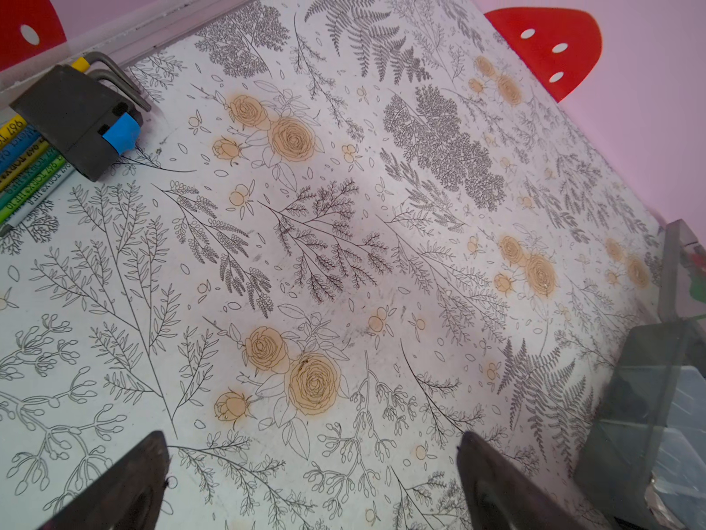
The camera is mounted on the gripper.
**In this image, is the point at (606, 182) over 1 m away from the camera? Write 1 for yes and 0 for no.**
0

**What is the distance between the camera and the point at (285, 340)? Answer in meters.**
~0.203 m

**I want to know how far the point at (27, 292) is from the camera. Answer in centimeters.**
~14.6 cm

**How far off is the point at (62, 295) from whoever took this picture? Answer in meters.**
~0.153 m

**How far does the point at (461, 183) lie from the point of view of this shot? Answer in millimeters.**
~324 mm

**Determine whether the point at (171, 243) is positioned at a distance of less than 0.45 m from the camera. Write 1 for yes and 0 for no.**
1

